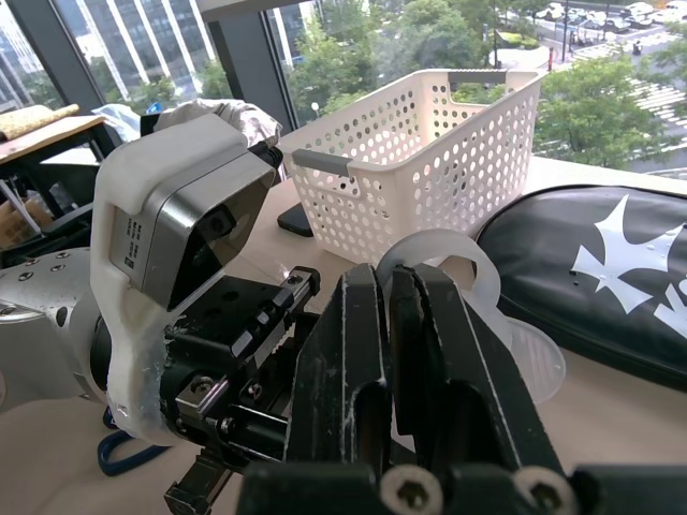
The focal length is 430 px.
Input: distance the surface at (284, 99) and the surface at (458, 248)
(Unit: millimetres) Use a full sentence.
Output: The surface at (458, 248) lies at a distance from the surface at (284, 99) of about 1183 millimetres.
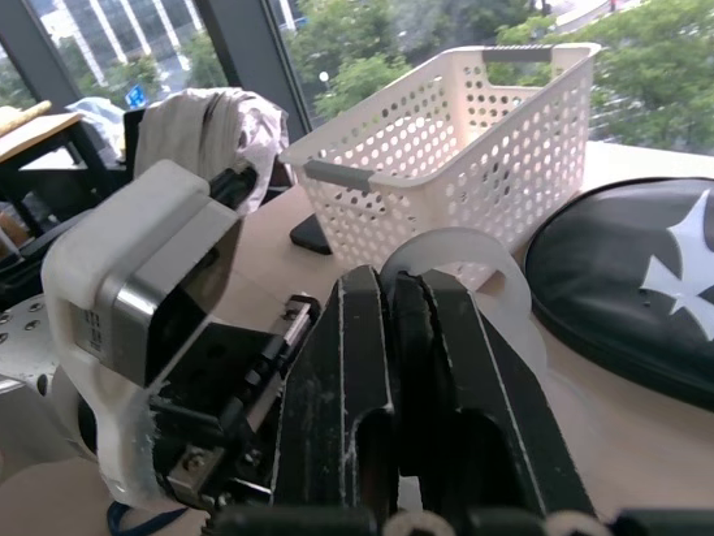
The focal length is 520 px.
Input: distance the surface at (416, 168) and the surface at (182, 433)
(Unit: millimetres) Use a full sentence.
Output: The surface at (182, 433) lies at a distance from the surface at (416, 168) of about 408 millimetres.
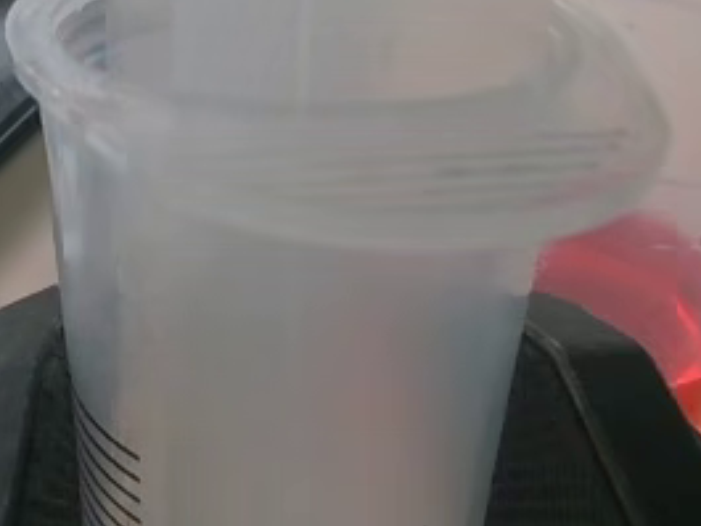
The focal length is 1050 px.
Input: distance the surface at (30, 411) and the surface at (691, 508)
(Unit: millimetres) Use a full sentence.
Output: The surface at (691, 508) lies at a distance from the surface at (30, 411) of about 43 millimetres.
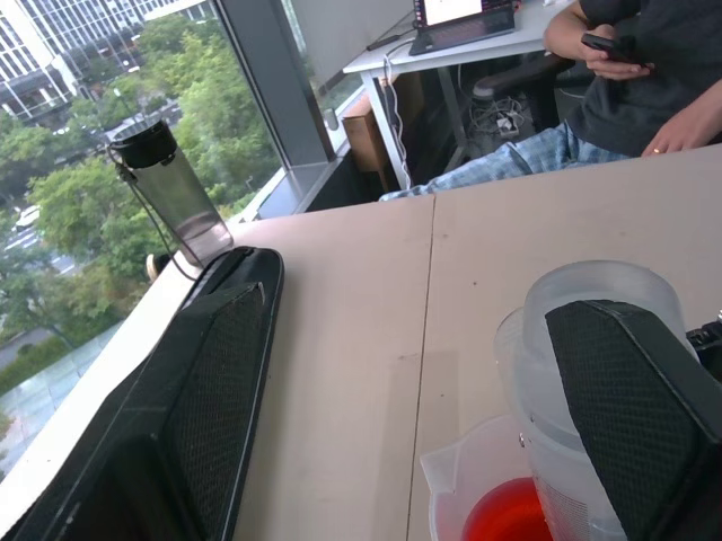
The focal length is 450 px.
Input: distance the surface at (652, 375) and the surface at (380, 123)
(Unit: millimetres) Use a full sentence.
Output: The surface at (380, 123) lies at a distance from the surface at (652, 375) of about 1221 millimetres.
